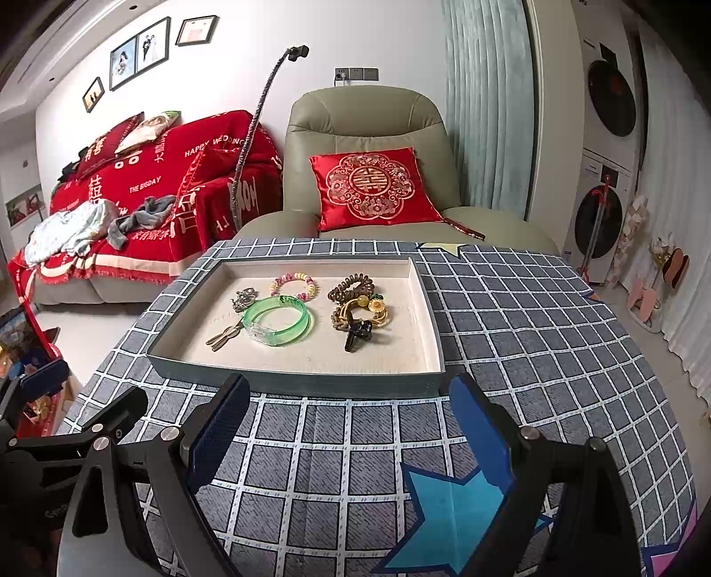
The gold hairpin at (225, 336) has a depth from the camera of 0.290 meters.
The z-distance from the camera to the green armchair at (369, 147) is 1.014 meters.
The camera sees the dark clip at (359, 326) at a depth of 0.275 meters.
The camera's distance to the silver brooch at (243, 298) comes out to 0.341 meters.
